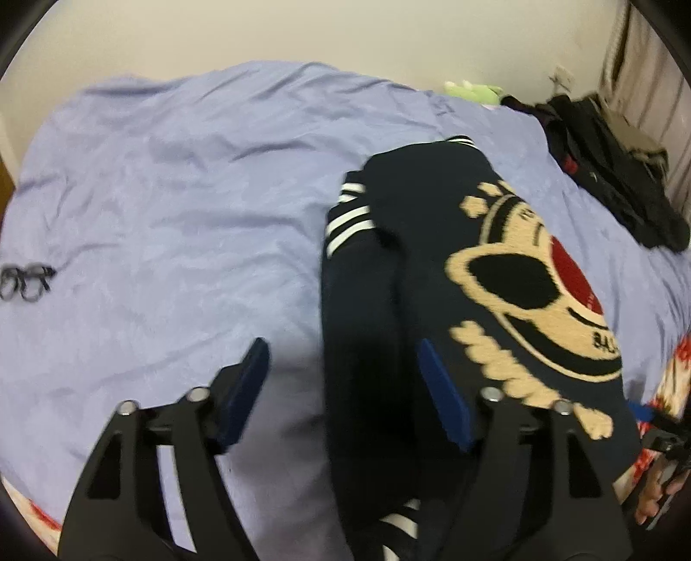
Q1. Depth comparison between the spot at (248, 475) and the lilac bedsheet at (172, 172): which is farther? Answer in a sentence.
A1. Between the spot at (248, 475) and the lilac bedsheet at (172, 172), the object deeper in the scene is the lilac bedsheet at (172, 172).

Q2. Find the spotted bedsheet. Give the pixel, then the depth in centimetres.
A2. I can't answer that: there isn't a spotted bedsheet in the photo.

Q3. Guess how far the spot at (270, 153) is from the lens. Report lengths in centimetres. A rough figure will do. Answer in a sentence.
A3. The scene depth at the spot at (270, 153) is 28 centimeters.

